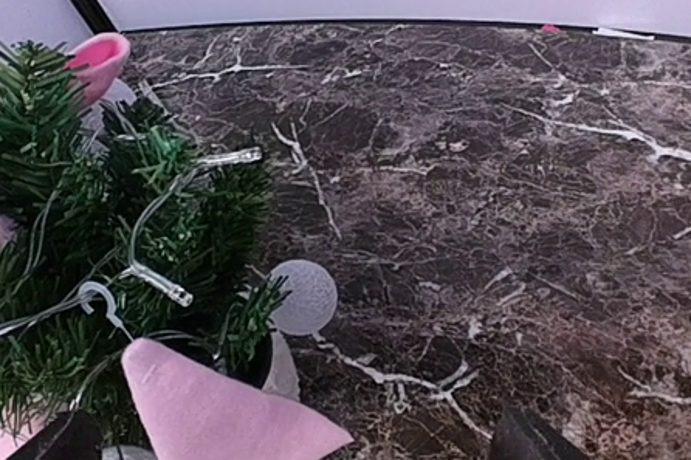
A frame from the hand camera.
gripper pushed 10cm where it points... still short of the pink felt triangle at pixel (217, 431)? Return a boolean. False
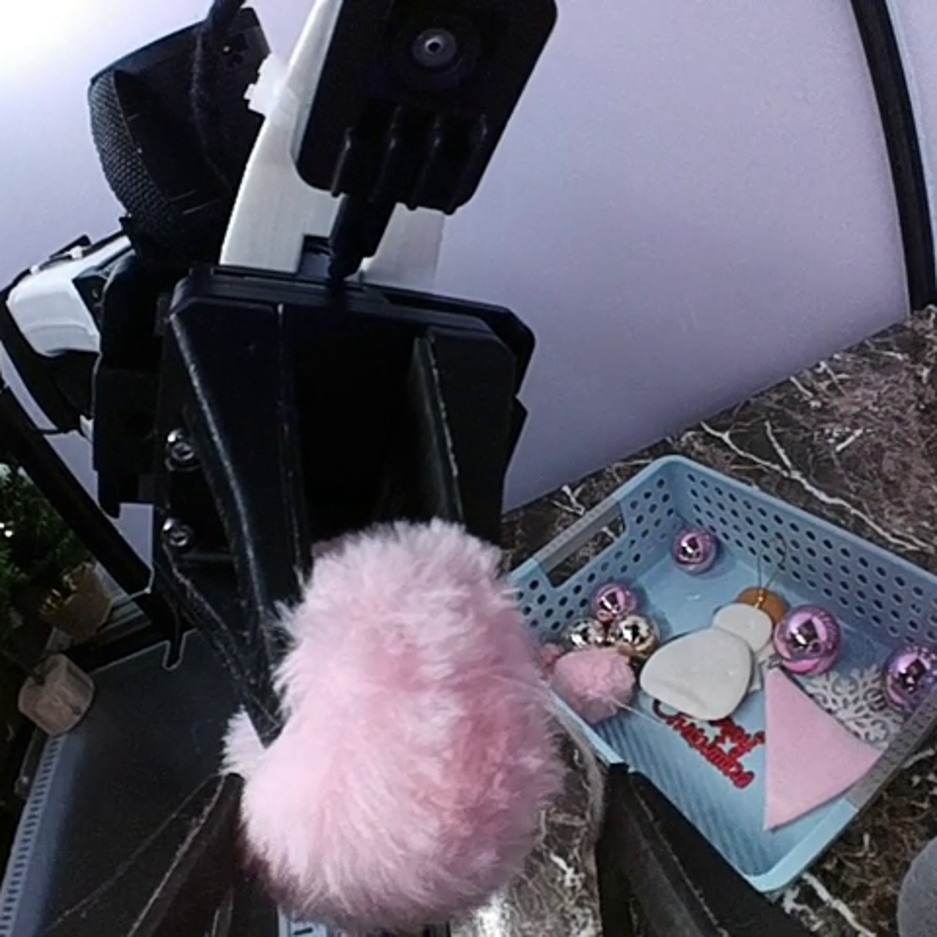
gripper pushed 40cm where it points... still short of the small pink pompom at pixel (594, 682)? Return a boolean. False
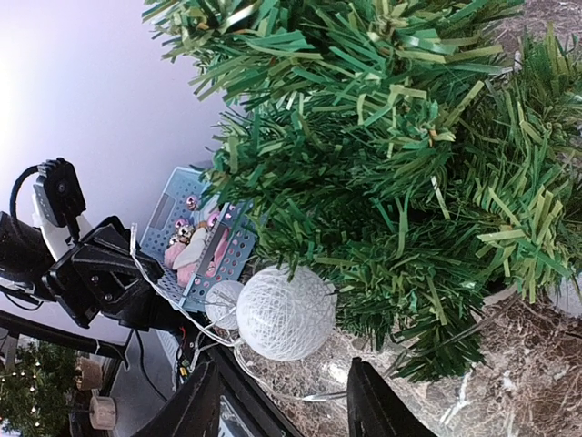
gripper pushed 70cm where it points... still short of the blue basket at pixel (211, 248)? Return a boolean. False
